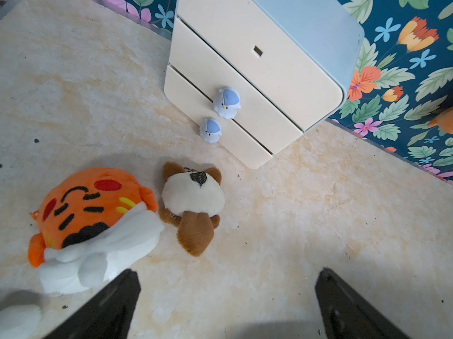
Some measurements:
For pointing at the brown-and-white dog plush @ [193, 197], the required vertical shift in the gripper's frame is down.
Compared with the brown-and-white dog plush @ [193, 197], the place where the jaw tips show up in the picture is lower.
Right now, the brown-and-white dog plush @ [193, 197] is 12.5 centimetres from the gripper tips.
